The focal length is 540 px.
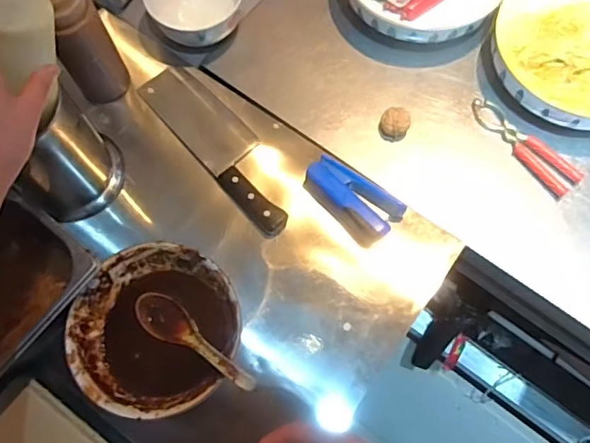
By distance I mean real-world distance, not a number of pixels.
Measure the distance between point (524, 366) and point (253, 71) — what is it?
836 mm

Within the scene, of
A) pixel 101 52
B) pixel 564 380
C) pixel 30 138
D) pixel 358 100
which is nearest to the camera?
pixel 30 138

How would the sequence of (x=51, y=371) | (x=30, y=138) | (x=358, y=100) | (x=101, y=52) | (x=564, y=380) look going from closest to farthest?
1. (x=30, y=138)
2. (x=51, y=371)
3. (x=101, y=52)
4. (x=358, y=100)
5. (x=564, y=380)

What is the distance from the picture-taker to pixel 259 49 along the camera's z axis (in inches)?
29.54

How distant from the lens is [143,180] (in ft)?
2.320

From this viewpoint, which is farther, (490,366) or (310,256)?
(490,366)

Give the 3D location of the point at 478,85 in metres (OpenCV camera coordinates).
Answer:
(0.243, -0.180, 0.717)

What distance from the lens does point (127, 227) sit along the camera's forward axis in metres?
0.703

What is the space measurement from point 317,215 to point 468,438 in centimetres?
92.1

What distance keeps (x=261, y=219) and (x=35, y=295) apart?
269 mm

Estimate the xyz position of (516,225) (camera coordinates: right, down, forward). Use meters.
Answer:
(0.279, 0.005, 0.680)

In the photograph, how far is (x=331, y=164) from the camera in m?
0.645

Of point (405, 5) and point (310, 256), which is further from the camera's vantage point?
point (405, 5)

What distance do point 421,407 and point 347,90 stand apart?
3.006 feet

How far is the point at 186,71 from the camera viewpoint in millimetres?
721

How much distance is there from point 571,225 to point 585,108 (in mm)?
150

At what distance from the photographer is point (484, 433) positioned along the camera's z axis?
4.237ft

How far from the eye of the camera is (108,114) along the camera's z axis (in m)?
0.711

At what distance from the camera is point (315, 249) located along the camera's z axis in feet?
2.103

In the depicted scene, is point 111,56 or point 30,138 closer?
point 30,138

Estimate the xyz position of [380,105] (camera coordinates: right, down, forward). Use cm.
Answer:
(11.4, -15.4, 71.6)

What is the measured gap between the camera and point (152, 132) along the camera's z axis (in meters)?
0.704

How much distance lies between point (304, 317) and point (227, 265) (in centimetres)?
10.9
